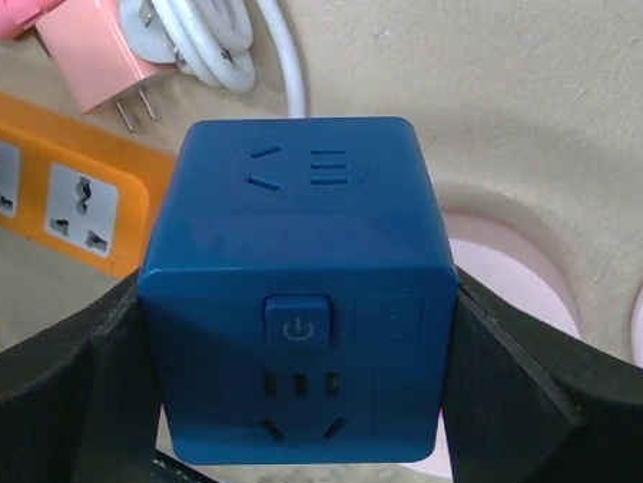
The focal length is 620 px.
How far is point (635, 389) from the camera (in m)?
0.07
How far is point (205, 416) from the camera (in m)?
0.12
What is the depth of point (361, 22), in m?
0.24
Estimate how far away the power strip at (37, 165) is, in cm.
27.3
